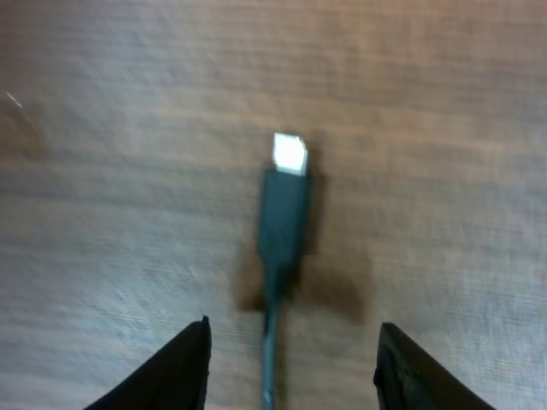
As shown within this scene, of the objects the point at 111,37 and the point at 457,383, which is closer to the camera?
the point at 457,383

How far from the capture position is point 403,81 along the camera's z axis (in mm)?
83

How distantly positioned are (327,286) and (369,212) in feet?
0.08

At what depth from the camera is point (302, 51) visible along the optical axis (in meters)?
0.08

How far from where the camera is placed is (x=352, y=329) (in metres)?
0.10

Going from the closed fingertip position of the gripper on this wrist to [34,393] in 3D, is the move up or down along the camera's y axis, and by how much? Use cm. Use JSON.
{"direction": "down", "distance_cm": 2.9}

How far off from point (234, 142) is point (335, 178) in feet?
0.09

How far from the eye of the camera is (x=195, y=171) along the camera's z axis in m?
0.10

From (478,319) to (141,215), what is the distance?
3.76 inches

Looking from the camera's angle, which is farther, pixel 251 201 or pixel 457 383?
pixel 251 201

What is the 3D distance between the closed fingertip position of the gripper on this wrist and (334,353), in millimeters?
19

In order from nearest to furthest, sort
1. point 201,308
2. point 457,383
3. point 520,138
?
point 457,383, point 520,138, point 201,308

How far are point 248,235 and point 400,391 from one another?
51 millimetres

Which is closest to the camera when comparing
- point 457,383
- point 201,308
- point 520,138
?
point 457,383

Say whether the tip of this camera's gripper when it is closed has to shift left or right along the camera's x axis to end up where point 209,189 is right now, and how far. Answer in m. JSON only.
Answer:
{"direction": "left", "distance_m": 0.022}

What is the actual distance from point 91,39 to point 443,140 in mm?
88

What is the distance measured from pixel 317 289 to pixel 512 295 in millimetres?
51

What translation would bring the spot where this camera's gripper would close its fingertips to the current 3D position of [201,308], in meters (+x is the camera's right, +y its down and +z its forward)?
(-0.026, -0.005, 0.014)

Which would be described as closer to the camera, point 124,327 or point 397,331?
point 397,331

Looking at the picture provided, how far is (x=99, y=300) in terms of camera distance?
113 millimetres

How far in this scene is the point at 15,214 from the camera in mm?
109

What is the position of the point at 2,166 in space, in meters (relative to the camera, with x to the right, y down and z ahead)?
(-0.074, -0.011, 0.105)

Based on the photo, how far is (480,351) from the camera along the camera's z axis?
0.10m

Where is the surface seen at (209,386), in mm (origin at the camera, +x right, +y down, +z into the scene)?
(-20, 57, 117)

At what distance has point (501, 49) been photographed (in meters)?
0.08

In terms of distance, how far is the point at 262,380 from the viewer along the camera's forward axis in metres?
0.11

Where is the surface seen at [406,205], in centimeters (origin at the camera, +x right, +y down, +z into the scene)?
(3.3, 0.0, 9.1)
